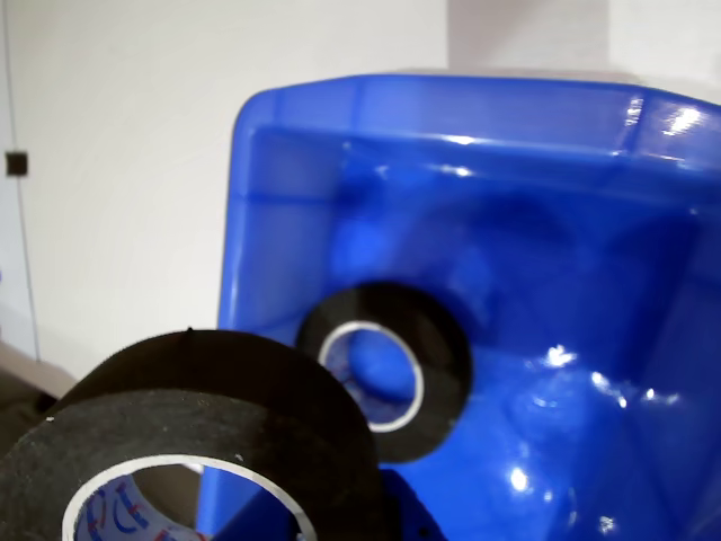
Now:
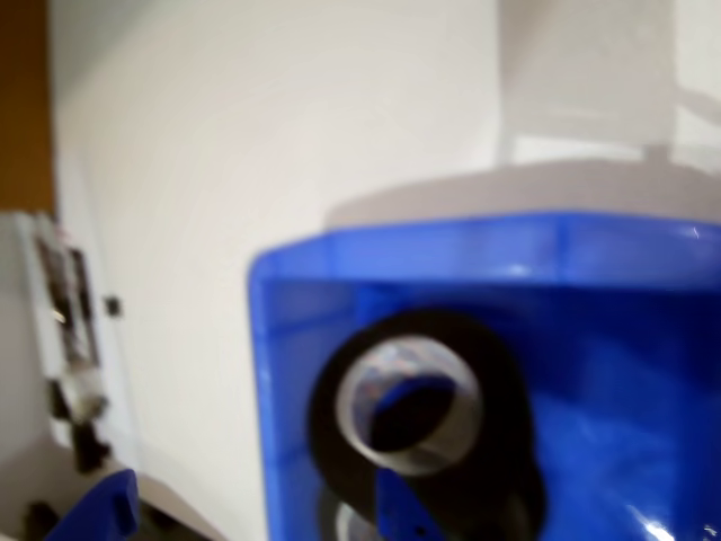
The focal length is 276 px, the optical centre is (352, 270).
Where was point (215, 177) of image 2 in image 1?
[181, 60]
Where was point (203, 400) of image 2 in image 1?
[129, 323]
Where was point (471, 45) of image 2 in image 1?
out of view
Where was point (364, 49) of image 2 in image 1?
out of view
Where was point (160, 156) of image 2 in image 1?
[107, 18]
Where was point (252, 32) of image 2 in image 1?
out of view
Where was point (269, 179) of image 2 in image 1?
[253, 78]
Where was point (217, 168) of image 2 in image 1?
[186, 49]
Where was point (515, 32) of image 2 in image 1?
out of view
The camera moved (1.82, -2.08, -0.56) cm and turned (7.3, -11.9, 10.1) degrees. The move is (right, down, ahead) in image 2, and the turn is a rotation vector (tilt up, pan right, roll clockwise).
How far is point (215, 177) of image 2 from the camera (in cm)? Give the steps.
Same point in image 1: (181, 60)
Lens distortion: small
Without the rotation = (181, 60) rotated by (-7.3, 11.9, -10.1) degrees = (236, 150)
Disparity in y = 150 − 177 = -27 px
Pixels from centre = 150 − 270 = -120 px
Depth = (focal length × move down − pixels from centre × move ahead) ÷ disparity = (276 × (-2.08) − (-120) × (-0.56)) ÷ (-27) = (-574.08 − 67.2) ÷ (-27) = -641.28 ÷ (-27) = 23.8 cm
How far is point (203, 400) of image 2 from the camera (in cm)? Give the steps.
Same point in image 1: (129, 323)
Lens distortion: small
Without the rotation = (129, 323) rotated by (-7.3, 11.9, -10.1) degrees = (219, 382)
Disparity in y = 382 − 400 = -18 px
Pixels from centre = 382 − 270 = 112 px
Depth = (focal length × move down − pixels from centre × move ahead) ÷ disparity = (276 × (-2.08) − 112 × (-0.56)) ÷ (-18) = (-574.08 − (-62.72)) ÷ (-18) = -511.36 ÷ (-18) = 28.4 cm
